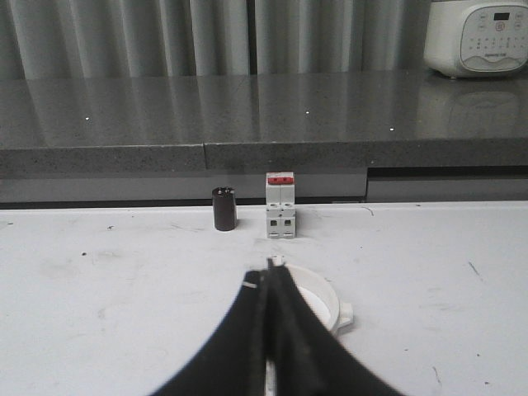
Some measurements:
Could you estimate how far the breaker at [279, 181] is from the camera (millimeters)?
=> 494 millimeters
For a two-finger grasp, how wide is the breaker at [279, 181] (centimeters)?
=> 3.3 centimeters
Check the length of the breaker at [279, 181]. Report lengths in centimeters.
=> 8.0 centimeters
